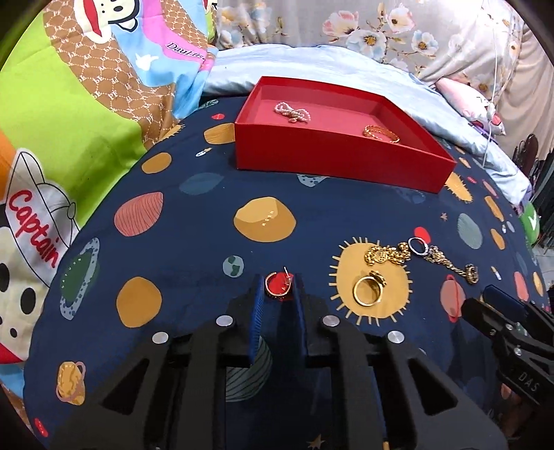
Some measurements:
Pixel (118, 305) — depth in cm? 10.3 centimetres
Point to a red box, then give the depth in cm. (338, 162), 18.5 centimetres
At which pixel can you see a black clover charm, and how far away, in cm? I can't spot any black clover charm.
